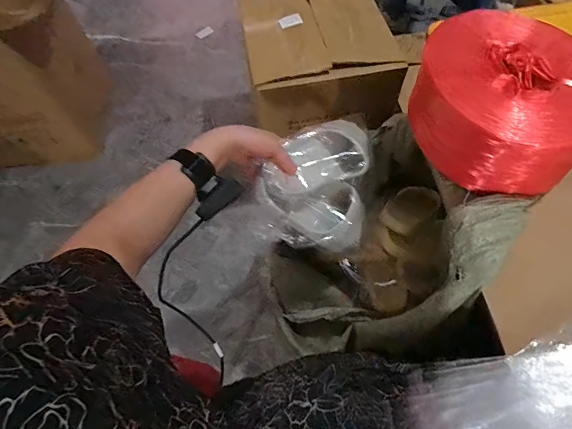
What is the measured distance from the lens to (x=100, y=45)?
1667 millimetres

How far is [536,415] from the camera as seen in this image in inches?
15.15

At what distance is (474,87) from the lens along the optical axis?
0.470m

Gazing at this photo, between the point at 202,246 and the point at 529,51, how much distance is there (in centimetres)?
101.6

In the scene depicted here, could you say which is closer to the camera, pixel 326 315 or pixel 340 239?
pixel 340 239

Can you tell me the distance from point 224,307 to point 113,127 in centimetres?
80.8

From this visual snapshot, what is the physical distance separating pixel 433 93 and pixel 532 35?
178 mm

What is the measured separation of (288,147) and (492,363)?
39.5 cm

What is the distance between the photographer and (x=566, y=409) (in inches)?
14.91

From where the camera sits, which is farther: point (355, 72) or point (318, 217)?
point (355, 72)

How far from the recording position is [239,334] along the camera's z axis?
115.0cm

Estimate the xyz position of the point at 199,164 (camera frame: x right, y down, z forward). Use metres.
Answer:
(-0.113, -0.068, 0.496)

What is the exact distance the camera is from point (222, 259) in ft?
3.998

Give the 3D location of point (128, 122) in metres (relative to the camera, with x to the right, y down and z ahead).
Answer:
(-0.593, -0.353, 1.423)

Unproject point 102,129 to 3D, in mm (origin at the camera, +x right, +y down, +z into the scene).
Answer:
(-699, -332, 1451)

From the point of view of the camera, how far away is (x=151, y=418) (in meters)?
0.222

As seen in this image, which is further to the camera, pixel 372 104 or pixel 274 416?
pixel 372 104

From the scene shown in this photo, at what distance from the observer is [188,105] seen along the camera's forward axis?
1637 mm

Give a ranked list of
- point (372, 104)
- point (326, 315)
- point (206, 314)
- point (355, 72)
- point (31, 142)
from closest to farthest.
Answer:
point (326, 315) → point (355, 72) → point (372, 104) → point (206, 314) → point (31, 142)

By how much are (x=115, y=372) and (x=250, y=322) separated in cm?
95.7

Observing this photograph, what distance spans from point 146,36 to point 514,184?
1770mm

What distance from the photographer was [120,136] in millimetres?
1405

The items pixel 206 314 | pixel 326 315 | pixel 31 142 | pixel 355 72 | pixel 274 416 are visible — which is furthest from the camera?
pixel 31 142
